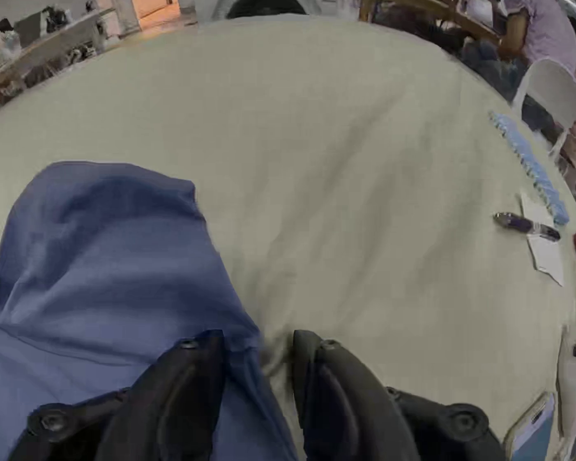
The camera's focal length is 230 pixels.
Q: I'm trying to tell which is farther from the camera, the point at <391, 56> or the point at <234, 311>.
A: The point at <391, 56>.
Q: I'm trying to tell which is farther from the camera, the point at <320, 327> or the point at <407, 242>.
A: The point at <407, 242>.
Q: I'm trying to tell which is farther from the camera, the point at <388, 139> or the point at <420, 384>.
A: The point at <388, 139>.
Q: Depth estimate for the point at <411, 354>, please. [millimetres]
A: Roughly 97mm.
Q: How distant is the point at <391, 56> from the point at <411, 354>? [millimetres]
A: Roughly 443mm.
